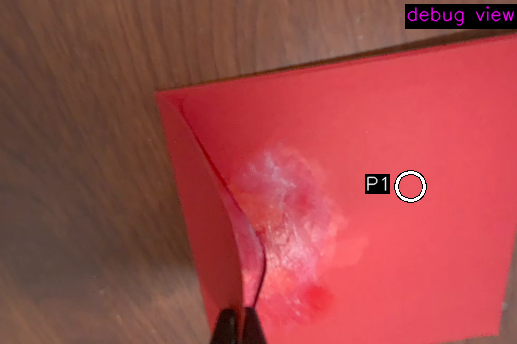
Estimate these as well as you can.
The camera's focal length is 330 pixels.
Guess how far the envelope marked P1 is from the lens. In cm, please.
10.4 cm

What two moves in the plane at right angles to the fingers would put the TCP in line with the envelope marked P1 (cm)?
right 5.5 cm, up 2.7 cm

